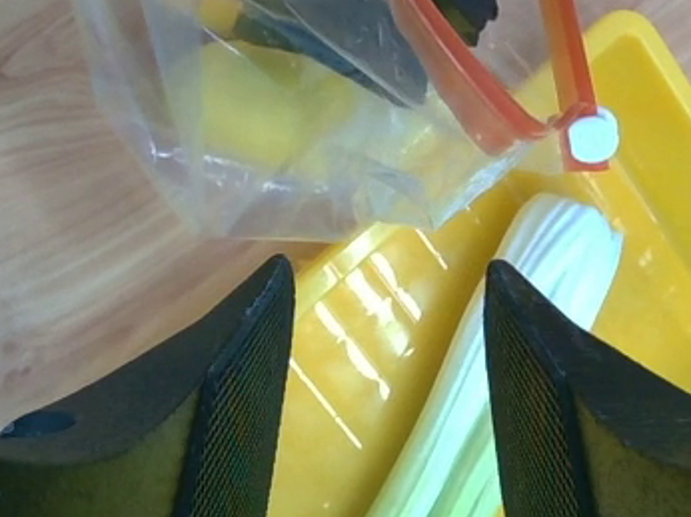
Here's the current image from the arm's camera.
Prompt: Which direction, right or left, do you sweep the celery-like stalk seen at x=560, y=260 to get it farther from the gripper, as the camera sees it?
Response: Right

Prompt: Would the centre of the photo get closer to the celery-like stalk seen at x=560, y=260 if the celery-like stalk seen at x=560, y=260 were nudged slightly leftward?
Response: Yes

